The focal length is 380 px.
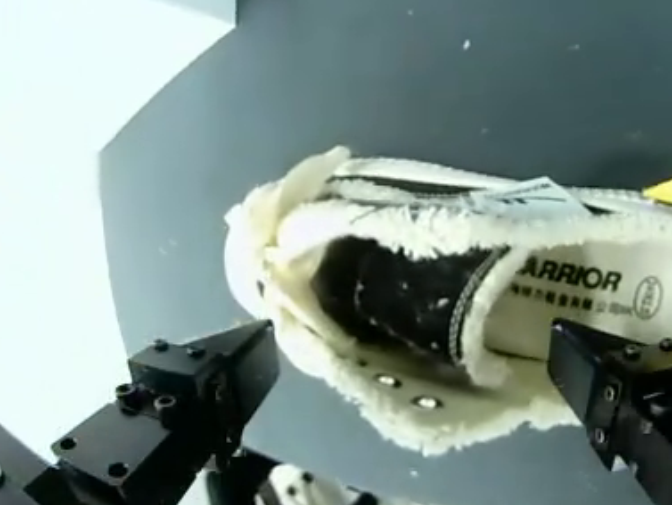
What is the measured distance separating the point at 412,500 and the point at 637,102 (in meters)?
0.290

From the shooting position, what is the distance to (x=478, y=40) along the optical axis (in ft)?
0.519

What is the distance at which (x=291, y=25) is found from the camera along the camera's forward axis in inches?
9.13

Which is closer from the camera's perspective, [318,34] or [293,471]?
[318,34]

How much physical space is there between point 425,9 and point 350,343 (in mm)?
176

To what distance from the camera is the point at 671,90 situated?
0.346 ft

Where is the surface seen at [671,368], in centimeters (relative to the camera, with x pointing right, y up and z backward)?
(7.0, -3.0, -5.6)

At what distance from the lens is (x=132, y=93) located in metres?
0.346

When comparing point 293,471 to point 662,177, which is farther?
point 293,471

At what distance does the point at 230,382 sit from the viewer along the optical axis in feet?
0.288

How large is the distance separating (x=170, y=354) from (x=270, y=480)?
2.065 meters

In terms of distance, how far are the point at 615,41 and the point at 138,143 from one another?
46.4 centimetres

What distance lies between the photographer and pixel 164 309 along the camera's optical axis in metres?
0.396

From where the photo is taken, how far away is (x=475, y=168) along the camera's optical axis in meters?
0.171

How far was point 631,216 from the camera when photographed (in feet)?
0.292

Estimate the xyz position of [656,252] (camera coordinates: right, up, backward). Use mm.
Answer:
(119, -5, -104)

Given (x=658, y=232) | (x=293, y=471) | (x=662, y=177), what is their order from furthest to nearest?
(x=293, y=471)
(x=662, y=177)
(x=658, y=232)

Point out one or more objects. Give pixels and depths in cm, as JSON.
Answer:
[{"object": "insole", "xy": [596, 284], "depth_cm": 12.4}]
